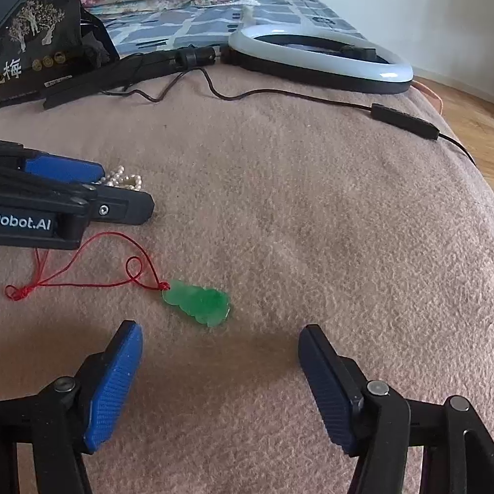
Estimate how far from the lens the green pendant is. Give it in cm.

About 13.4 centimeters

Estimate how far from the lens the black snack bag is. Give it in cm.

About 25.7 centimeters

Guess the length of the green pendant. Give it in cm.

About 3.1 centimeters

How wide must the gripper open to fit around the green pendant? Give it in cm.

About 1.4 centimeters

